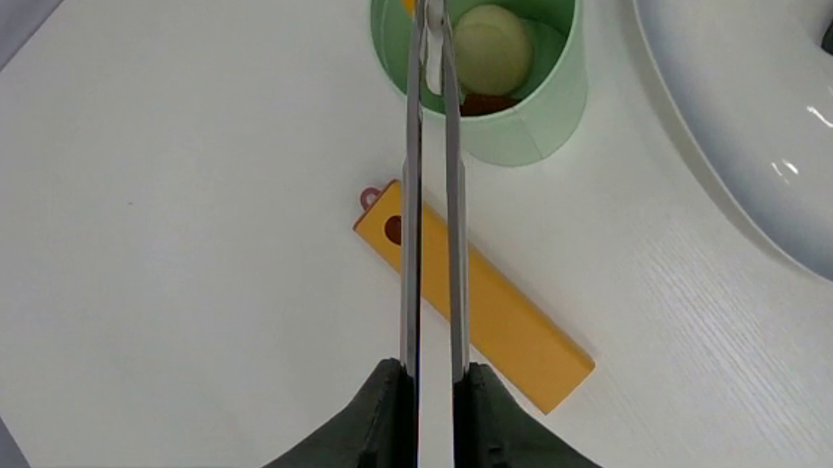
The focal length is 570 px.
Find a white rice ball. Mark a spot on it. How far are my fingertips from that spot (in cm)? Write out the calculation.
Where the fingertips would meet: pixel (441, 375), depth ≈ 14.9 cm
White rice ball: pixel (494, 48), depth ≈ 36.0 cm
Forward = object depth - fingertip depth = 36.0 - 14.9 = 21.1 cm
Right of the fingertips ≈ 3.2 cm
Down from the fingertips ≈ -18.2 cm
Straight-line distance = sqrt(forward^2 + right^2 + down^2) = sqrt(21.1^2 + 3.2^2 + (-18.2)^2) = 28.0 cm
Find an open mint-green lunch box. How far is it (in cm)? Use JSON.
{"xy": [541, 116], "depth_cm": 30.3}
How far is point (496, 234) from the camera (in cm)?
42.6
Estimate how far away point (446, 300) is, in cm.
41.3
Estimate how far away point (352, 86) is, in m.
0.44
